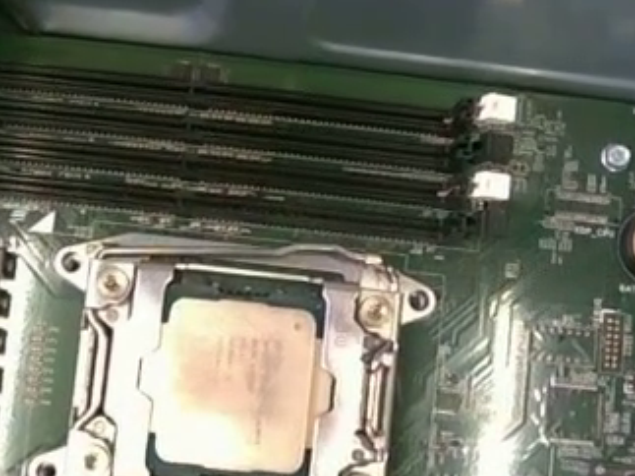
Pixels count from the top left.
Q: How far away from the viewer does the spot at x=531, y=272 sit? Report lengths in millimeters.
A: The estimated depth of the spot at x=531, y=272 from the camera is 222 mm.
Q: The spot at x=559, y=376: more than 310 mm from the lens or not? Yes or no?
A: No
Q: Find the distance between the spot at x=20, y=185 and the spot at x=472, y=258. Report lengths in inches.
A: Measured in 3D, the distance from the spot at x=20, y=185 to the spot at x=472, y=258 is 4.9 in.
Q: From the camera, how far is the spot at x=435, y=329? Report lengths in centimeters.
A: The spot at x=435, y=329 has a depth from the camera of 21.5 cm.
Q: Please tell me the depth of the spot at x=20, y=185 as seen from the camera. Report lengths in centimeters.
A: Seen from the camera, the spot at x=20, y=185 lies at a depth of 20.6 cm.
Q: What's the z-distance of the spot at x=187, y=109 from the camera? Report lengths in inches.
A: The camera is separated from the spot at x=187, y=109 by 8.5 in.
